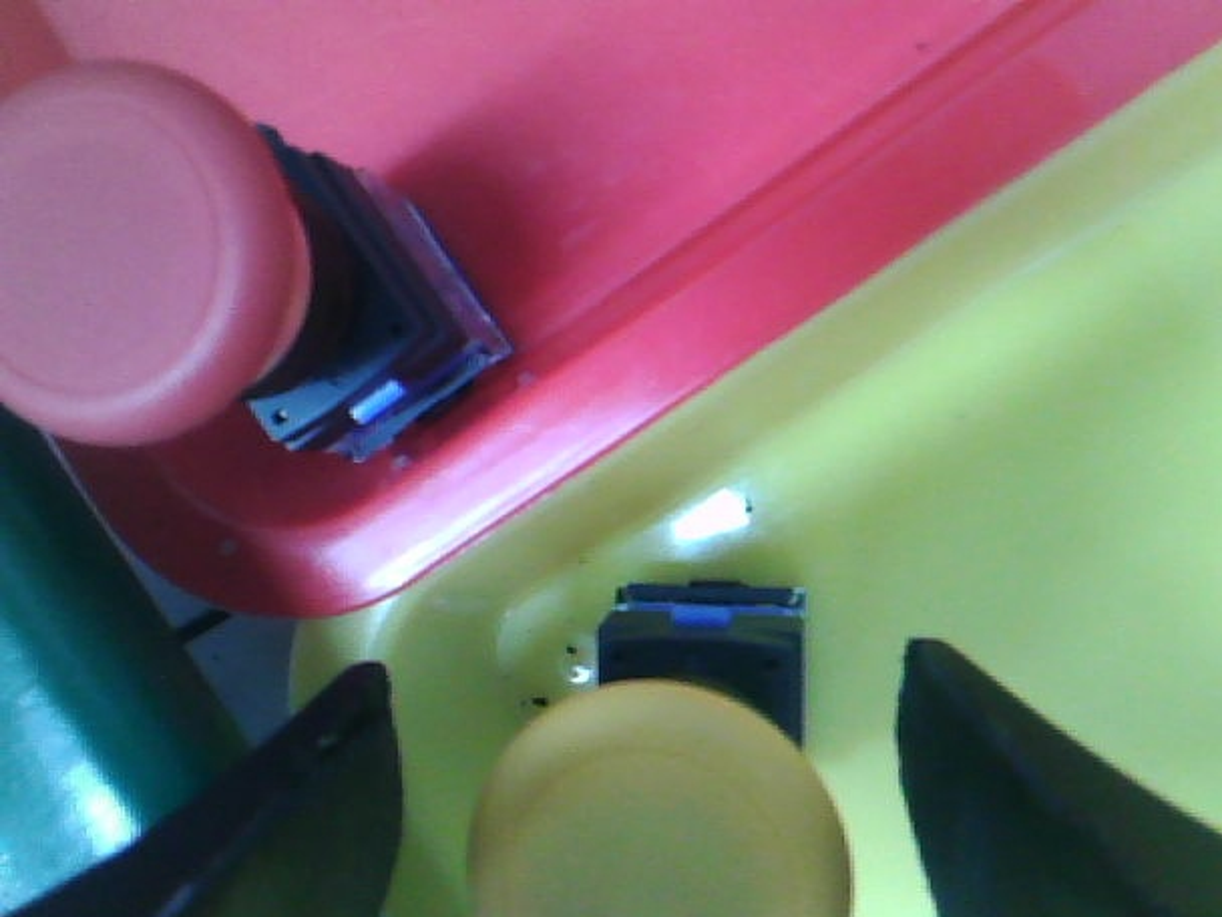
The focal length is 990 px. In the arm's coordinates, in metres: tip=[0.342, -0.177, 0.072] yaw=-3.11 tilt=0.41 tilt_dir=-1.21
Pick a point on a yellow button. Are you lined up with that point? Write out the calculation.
Yellow button: at (662, 829)
Spot straight below the gripper: (662, 730)
Error right in the image ~ 0.003 m
Error up in the image ~ -0.004 m
Image right, in the arm's axes = (cos(yaw), sin(yaw)) = (cos(-3.11), sin(-3.11)) = (-1.000, -0.032)
Image up, in the arm's axes = (-sin(yaw), cos(yaw)) = (0.032, -1.000)
Move = error right * image right + error up * image up = 0.003 * (-1.000, -0.032) + (-0.004) * (0.032, -1.000) = (-0.003, 0.004) m
New position = tip + move = (0.342, -0.177) + (-0.003, 0.004) = (0.339, -0.173) m
Length of the move = sqrt((-0.003)**2 + 0.004**2) = 0.005 m
Lined up (within 0.02 m)? 0.005 < 0.02, so yes
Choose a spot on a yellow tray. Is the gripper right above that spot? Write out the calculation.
Yellow tray: at (1046, 445)
Spot straight below the gripper: (662, 730)
Error right in the image ~ 0.057 m
Error up in the image ~ 0.034 m
Image right, in the arm's axes = (cos(yaw), sin(yaw)) = (cos(-3.11), sin(-3.11)) = (-1.000, -0.032)
Image up, in the arm's axes = (-sin(yaw), cos(yaw)) = (0.032, -1.000)
Move = error right * image right + error up * image up = 0.057 * (-1.000, -0.032) + 0.034 * (0.032, -1.000) = (-0.056, -0.036) m
New position = tip + move = (0.342, -0.177) + (-0.056, -0.036) = (0.286, -0.213) m
Length of the move = sqrt((-0.056)**2 + (-0.036)**2) = 0.067 m
Lined up (within 0.02 m)? 0.067 >= 0.02, so no
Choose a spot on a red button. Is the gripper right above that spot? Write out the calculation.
Red button: at (141, 250)
Spot straight below the gripper: (662, 730)
Error right in the image ~ -0.046 m
Error up in the image ~ 0.052 m
Image right, in the arm's axes = (cos(yaw), sin(yaw)) = (cos(-3.11), sin(-3.11)) = (-1.000, -0.032)
Image up, in the arm's axes = (-sin(yaw), cos(yaw)) = (0.032, -1.000)
Move = error right * image right + error up * image up = -0.046 * (-1.000, -0.032) + 0.052 * (0.032, -1.000) = (0.048, -0.051) m
New position = tip + move = (0.342, -0.177) + (0.048, -0.051) = (0.390, -0.228) m
Length of the move = sqrt(0.048**2 + (-0.051)**2) = 0.070 m
Lined up (within 0.02 m)? 0.070 >= 0.02, so no
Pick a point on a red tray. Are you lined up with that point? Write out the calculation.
Red tray: at (664, 181)
Spot straight below the gripper: (662, 730)
Error right in the image ~ -0.003 m
Error up in the image ~ 0.080 m
Image right, in the arm's axes = (cos(yaw), sin(yaw)) = (cos(-3.11), sin(-3.11)) = (-1.000, -0.032)
Image up, in the arm's axes = (-sin(yaw), cos(yaw)) = (0.032, -1.000)
Move = error right * image right + error up * image up = -0.003 * (-1.000, -0.032) + 0.080 * (0.032, -1.000) = (0.006, -0.080) m
New position = tip + move = (0.342, -0.177) + (0.006, -0.080) = (0.348, -0.257) m
Length of the move = sqrt(0.006**2 + (-0.080)**2) = 0.080 m
Lined up (within 0.02 m)? 0.080 >= 0.02, so no
